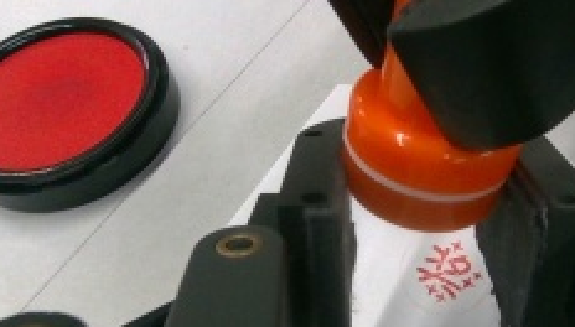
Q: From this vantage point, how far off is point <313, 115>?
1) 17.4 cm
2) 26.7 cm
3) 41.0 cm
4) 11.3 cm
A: 1
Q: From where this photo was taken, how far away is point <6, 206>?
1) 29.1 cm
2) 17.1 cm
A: 2
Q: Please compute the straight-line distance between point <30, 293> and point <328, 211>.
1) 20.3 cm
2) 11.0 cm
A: 2
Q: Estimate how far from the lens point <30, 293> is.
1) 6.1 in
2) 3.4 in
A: 1
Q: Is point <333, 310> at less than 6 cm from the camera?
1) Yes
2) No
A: 2
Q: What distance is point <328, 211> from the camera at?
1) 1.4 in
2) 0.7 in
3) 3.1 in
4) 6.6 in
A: 3
